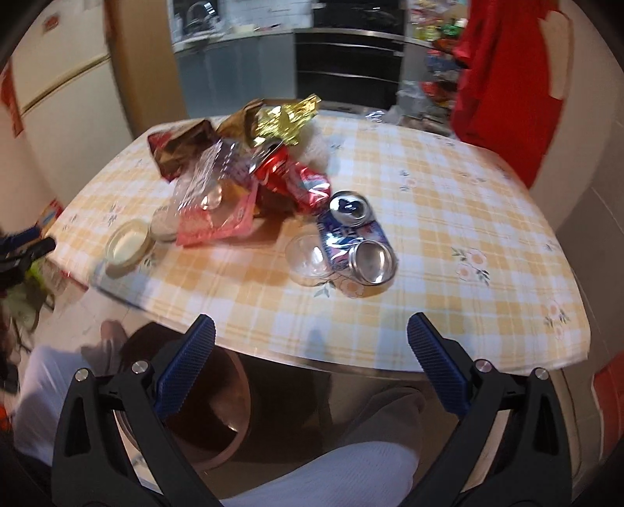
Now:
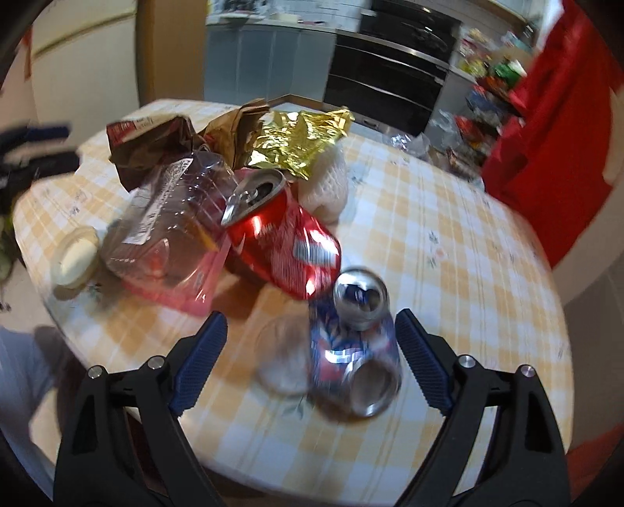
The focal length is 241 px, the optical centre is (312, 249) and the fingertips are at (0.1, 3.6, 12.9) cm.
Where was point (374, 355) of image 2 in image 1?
[368, 240]
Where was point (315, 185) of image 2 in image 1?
[304, 148]
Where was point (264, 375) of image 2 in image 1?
[295, 273]
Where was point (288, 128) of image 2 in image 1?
[275, 118]
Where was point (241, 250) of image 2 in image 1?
[266, 181]
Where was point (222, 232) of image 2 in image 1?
[250, 181]
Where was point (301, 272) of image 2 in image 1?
[307, 194]
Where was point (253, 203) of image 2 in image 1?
[268, 154]
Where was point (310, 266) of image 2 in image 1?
[311, 191]
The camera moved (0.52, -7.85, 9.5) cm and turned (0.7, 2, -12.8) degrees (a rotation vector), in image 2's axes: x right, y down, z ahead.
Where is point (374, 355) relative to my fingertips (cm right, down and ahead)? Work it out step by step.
Same point in image 1: (368, 240)
Lens distortion: too large to triangulate
Estimated depth ≈ 17.5 cm
Right of the camera ≈ 4.9 cm
Down from the camera ≈ 8.4 cm
Offset = (right, down, depth) − fingertips = (4.9, 8.4, 17.5) − (0.1, 3.6, 12.9) = (4.8, 4.8, 4.6) cm
Between the fingers? no
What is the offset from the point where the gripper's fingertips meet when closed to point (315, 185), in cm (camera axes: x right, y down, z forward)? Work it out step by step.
Same point in image 1: (304, 148)
Lens distortion: too large to triangulate
Estimated depth ≈ 24.7 cm
Right of the camera ≈ 0.3 cm
Down from the camera ≈ -6.8 cm
Offset = (right, down, depth) − fingertips = (0.3, -6.8, 24.7) − (0.1, 3.6, 12.9) = (0.2, -10.4, 11.8) cm
Between the fingers? no
